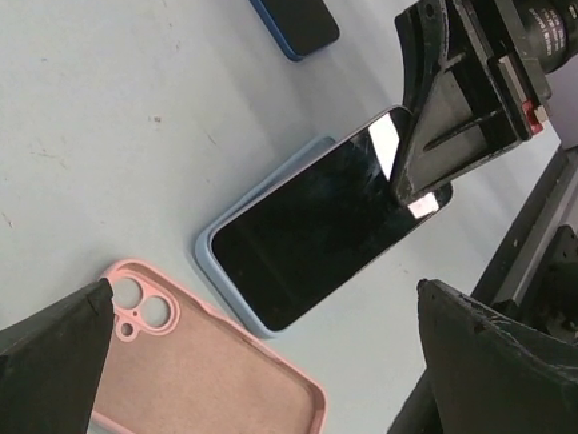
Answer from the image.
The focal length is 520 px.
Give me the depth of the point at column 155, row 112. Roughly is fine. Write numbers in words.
Twelve inches.
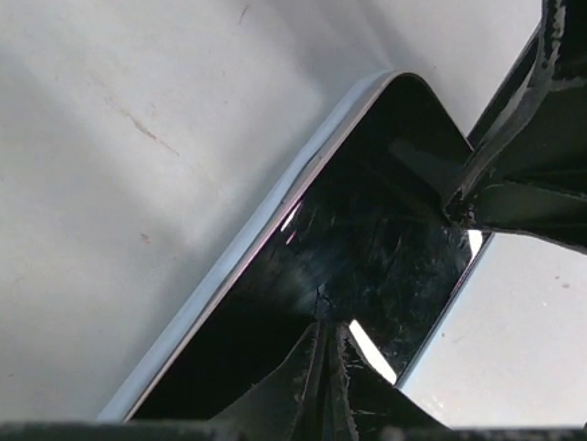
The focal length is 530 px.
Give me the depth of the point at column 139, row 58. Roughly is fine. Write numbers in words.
Six inches.
